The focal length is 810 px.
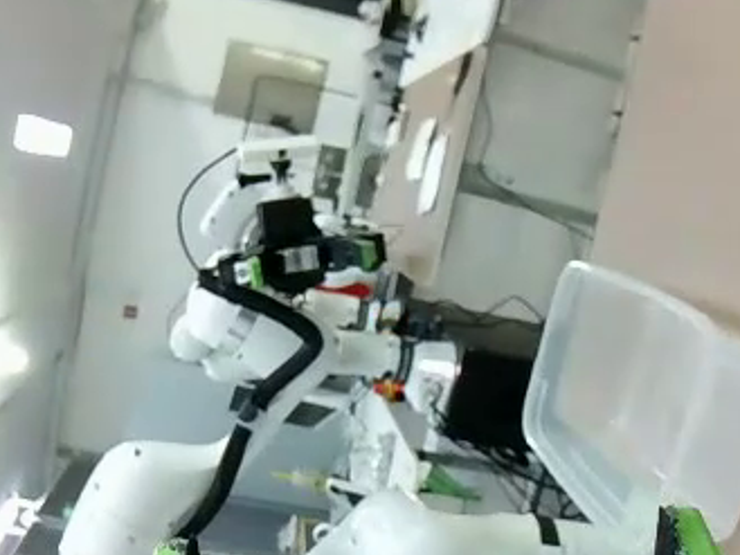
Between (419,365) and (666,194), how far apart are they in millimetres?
1291

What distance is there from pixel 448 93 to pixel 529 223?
60.6 cm

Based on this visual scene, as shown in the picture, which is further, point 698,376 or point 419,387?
point 419,387

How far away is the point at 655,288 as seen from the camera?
0.871m

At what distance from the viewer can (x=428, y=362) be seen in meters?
2.082

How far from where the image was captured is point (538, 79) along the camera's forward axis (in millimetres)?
2826

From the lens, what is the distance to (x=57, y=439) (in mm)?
5190

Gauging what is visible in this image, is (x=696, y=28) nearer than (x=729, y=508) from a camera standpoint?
No

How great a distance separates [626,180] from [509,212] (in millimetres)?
1894

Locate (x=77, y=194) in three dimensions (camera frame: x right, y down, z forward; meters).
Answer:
(-1.745, -0.516, 4.679)

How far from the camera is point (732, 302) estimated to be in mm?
721

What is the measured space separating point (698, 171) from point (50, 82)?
12.052 ft

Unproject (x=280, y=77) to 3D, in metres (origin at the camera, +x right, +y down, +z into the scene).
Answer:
(-0.562, -1.247, 4.978)

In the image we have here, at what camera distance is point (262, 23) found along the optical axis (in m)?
4.912

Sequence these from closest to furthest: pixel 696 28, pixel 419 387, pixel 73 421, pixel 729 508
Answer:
1. pixel 729 508
2. pixel 696 28
3. pixel 419 387
4. pixel 73 421

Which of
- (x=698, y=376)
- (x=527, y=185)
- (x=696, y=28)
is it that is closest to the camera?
(x=698, y=376)

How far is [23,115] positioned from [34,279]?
100.2 cm

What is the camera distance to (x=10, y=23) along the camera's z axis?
10.345 feet

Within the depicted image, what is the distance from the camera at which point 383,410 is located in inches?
90.12

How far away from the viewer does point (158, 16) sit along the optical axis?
15.932 ft

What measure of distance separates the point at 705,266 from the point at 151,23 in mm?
4694

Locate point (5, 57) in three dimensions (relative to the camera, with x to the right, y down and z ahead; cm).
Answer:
(-156.0, -96.5, 320.2)
